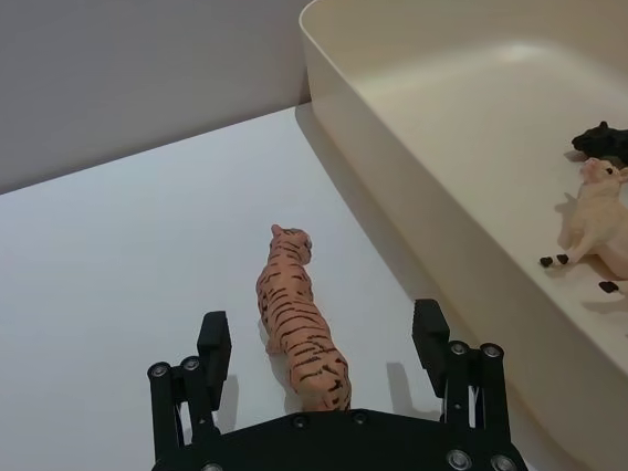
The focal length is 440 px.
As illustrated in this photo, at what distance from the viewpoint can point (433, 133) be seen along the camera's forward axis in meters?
0.317

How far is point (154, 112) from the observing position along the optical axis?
1.052 feet

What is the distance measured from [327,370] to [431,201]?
0.087 metres

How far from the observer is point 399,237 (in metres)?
0.266

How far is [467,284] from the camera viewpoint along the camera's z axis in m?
0.194

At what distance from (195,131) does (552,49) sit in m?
0.309

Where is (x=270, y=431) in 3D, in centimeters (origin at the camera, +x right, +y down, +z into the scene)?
(-1.2, 5.3, 11.8)

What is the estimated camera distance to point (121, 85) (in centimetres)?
29.7

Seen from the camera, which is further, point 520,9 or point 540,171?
point 520,9

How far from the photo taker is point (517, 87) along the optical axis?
35.2cm

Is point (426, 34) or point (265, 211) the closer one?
point (265, 211)

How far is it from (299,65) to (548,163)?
0.196 meters

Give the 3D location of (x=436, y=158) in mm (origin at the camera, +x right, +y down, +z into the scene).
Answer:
(83, -52, 297)

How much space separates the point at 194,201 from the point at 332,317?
12.7 cm

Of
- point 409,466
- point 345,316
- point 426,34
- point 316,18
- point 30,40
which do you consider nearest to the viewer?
point 409,466

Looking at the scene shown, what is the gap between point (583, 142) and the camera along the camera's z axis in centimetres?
28.3

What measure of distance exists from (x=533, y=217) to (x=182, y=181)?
0.751 feet

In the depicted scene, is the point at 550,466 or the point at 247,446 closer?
the point at 247,446

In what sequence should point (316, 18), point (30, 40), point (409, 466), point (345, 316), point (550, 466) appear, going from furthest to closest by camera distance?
point (316, 18) > point (30, 40) > point (345, 316) > point (550, 466) > point (409, 466)

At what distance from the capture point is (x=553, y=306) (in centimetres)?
14.2

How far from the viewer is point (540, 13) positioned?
0.369m

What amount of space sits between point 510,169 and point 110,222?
26.5 cm

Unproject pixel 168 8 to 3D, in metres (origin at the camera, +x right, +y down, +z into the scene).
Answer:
(-0.095, -0.148, 0.277)
